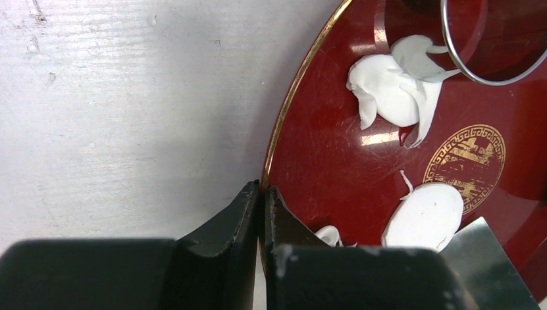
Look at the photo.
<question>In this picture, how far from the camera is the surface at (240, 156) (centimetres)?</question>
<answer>About 15 centimetres.</answer>
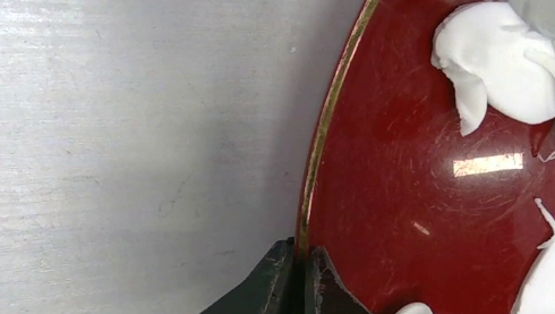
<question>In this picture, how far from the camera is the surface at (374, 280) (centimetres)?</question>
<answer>About 16 centimetres.</answer>
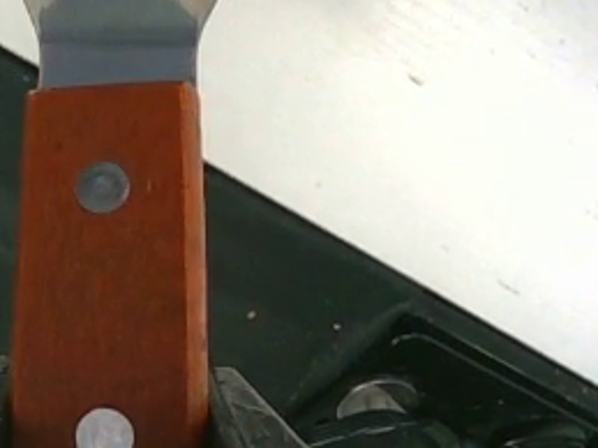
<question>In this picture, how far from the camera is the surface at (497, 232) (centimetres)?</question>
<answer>About 35 centimetres.</answer>
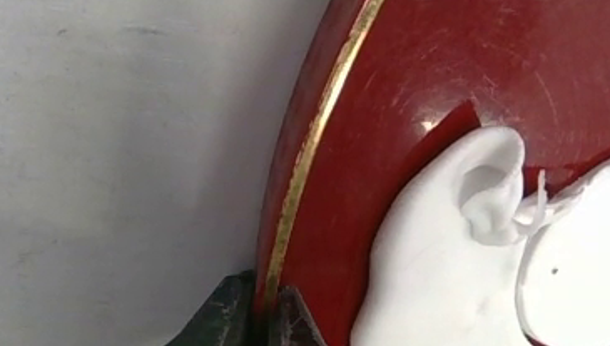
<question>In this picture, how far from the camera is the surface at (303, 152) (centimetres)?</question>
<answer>About 12 centimetres.</answer>
